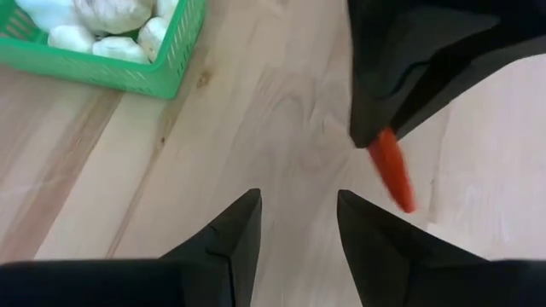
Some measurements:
Say which is nearer to the lens: the spot at [392, 227] or the spot at [294, 54].
Looks like the spot at [392, 227].

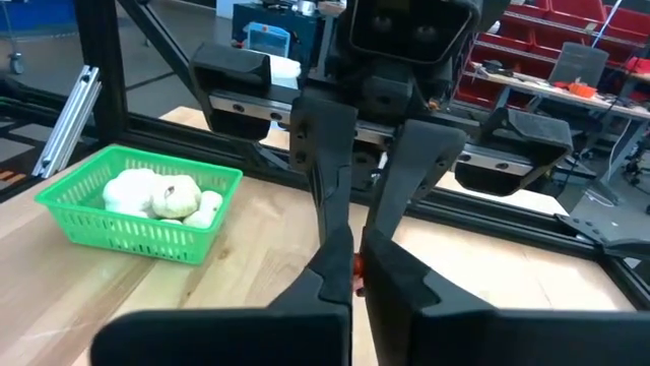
Say which is nearer to the lens: the spot at [210, 251] or the spot at [511, 145].
Looks like the spot at [511, 145].

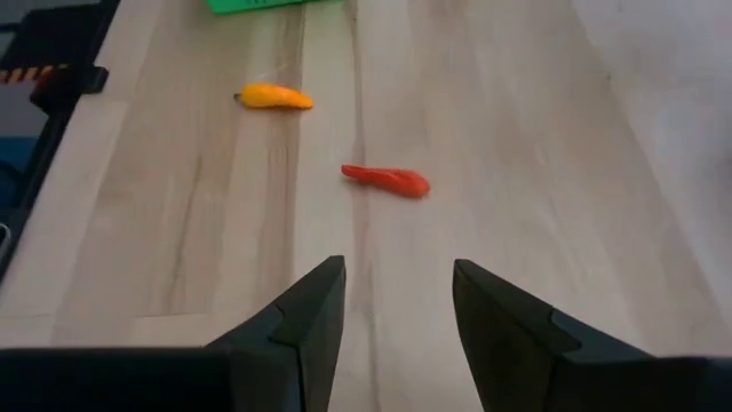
Say which is nearer to the lens: the spot at [326, 300] or the spot at [455, 47].
Looks like the spot at [326, 300].

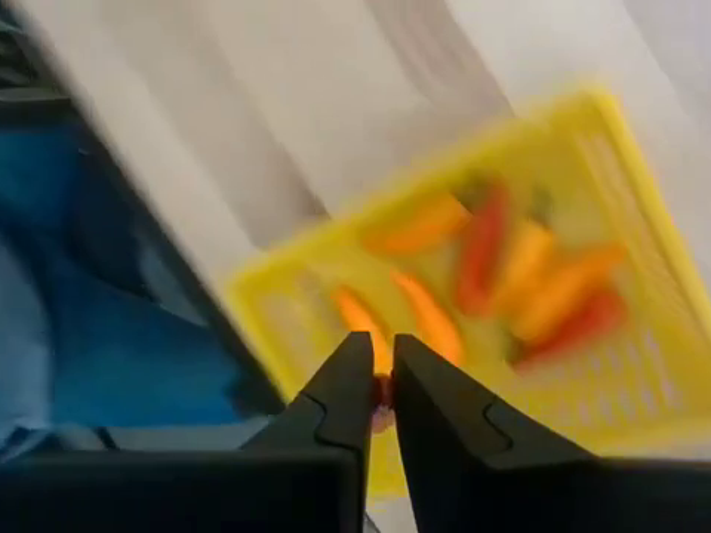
Say which is nearer to the lens: the spot at [689, 287] or the spot at [359, 391].
Looks like the spot at [359, 391].

